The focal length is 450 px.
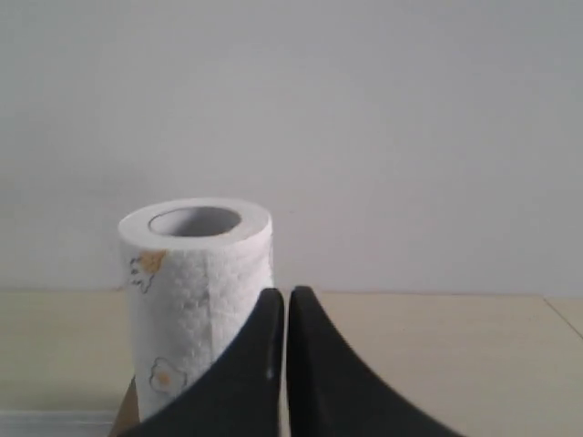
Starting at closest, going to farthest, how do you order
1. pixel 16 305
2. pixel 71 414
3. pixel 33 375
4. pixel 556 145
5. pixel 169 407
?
pixel 169 407 < pixel 71 414 < pixel 33 375 < pixel 556 145 < pixel 16 305

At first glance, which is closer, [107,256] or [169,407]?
[169,407]

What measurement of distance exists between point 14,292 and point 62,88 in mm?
318

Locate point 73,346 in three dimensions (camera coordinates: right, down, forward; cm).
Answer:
(-25.8, 17.5, 54.0)

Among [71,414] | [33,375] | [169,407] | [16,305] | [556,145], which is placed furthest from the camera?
[16,305]

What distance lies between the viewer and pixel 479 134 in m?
0.563

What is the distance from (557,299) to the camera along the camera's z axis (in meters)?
0.641

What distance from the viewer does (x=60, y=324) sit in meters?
0.585

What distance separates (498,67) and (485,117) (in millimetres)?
59

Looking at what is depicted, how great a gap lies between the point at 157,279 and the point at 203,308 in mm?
27

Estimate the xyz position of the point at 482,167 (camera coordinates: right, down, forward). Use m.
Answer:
(0.247, -0.042, 0.579)

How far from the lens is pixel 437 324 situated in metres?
0.581

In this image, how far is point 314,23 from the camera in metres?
0.519

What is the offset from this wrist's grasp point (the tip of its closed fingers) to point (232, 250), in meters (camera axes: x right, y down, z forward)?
(-0.027, -0.007, 0.099)

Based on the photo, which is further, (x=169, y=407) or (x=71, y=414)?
(x=71, y=414)

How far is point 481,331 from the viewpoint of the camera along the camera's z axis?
56.5cm

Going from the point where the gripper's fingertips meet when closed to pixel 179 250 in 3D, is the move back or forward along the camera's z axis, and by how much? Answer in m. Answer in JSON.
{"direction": "forward", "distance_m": 0.090}

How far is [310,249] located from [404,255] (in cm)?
13.1

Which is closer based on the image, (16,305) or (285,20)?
(285,20)

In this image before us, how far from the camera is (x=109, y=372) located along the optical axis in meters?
0.494

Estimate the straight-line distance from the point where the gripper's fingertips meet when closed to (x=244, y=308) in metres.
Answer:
0.115

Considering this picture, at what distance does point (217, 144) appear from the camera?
57.4cm

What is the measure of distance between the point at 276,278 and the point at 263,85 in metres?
0.272

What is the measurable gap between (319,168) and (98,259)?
33.6cm

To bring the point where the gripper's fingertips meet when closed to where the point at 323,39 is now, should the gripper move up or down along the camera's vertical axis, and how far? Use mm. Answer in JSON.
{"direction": "up", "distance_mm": 219}

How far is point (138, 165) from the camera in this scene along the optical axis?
58.4cm

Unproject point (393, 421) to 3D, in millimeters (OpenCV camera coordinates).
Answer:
(14, 30, 62)
